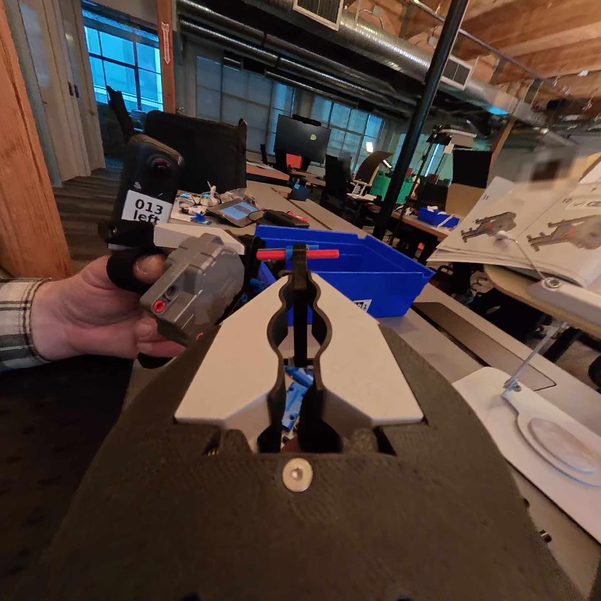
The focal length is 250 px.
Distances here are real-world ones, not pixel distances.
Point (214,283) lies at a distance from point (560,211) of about 37.9cm.
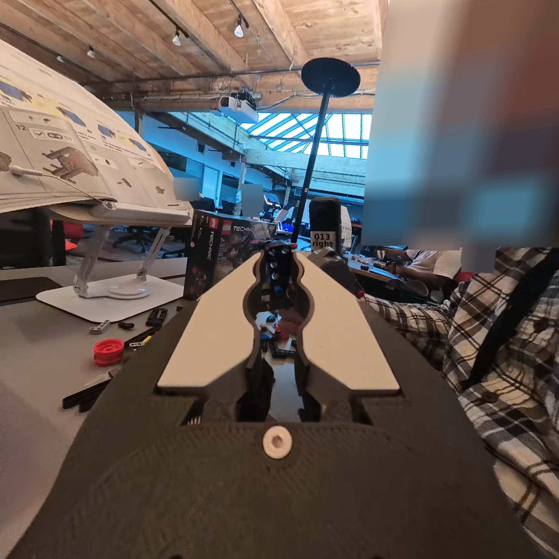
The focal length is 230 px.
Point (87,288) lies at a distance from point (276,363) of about 35.7cm.
